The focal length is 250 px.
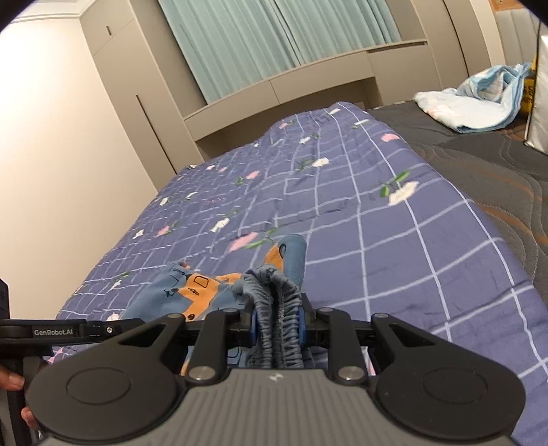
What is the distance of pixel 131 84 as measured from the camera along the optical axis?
1477 millimetres

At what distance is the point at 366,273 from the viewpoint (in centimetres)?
24.0

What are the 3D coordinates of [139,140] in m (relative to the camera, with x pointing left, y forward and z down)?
(1.128, 1.755, -0.807)

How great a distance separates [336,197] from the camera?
38.9 cm

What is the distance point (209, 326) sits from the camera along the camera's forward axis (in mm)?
83

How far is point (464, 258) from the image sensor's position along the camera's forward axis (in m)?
0.185

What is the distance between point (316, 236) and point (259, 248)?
0.078 meters

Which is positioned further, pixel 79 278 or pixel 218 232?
pixel 79 278

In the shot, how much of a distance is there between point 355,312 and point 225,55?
2.268 metres

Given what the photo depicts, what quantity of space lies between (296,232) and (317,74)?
4.872ft

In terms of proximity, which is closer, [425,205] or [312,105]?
[425,205]

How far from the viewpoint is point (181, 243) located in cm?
52.0

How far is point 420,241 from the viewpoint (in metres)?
0.232

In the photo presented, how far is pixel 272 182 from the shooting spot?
53.9 cm

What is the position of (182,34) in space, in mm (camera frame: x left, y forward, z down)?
(840, 1589, -1804)

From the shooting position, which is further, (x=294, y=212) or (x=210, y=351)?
(x=294, y=212)

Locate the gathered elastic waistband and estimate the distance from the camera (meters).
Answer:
(277, 316), 0.123 meters

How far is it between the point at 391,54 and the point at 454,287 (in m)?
1.712
